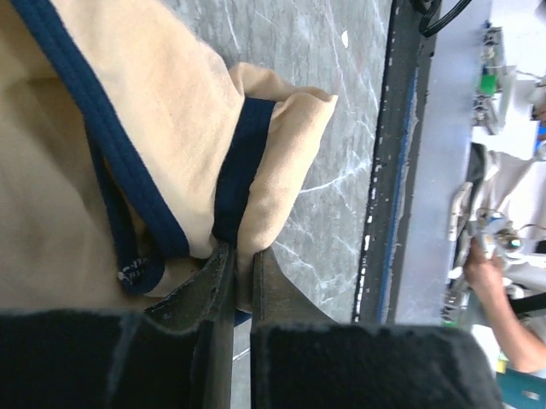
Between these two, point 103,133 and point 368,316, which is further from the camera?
point 368,316

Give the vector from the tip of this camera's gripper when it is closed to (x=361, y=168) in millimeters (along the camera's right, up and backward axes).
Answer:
(75, 45, -125)

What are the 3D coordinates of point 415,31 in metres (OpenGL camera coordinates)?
(0.125, 0.152, -0.325)

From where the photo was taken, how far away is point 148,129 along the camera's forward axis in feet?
0.332

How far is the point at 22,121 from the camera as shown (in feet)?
0.275

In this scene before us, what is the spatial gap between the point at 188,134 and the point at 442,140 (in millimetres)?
457

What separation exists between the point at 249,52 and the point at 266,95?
0.032 m

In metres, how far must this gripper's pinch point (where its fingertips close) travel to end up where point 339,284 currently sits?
0.145

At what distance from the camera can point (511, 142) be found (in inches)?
39.24

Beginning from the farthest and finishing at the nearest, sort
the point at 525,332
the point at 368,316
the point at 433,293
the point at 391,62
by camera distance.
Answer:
the point at 525,332 → the point at 433,293 → the point at 368,316 → the point at 391,62

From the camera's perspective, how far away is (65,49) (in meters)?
0.073

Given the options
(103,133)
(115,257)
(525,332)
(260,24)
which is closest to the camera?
(103,133)

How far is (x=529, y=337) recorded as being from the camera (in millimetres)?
868

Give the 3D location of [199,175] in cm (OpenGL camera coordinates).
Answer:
(-2.4, 0.9, -11.8)

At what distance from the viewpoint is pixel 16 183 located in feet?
0.280

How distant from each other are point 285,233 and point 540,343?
37.68 inches

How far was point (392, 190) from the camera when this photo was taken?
0.339 meters

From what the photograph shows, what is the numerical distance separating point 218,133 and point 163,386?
8.9 cm

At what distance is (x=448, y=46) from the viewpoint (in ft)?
1.446

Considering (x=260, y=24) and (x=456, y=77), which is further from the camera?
(x=456, y=77)

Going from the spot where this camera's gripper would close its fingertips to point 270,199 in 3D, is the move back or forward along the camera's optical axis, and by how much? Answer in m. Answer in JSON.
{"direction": "back", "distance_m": 0.021}

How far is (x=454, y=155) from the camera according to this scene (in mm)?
588

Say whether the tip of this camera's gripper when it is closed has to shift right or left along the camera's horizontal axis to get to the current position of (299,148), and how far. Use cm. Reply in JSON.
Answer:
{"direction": "right", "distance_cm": 1.9}

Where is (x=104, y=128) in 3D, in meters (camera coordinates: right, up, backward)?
(-0.038, 0.017, -0.081)

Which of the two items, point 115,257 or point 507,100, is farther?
point 507,100

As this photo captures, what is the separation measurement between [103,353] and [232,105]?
9.9 cm
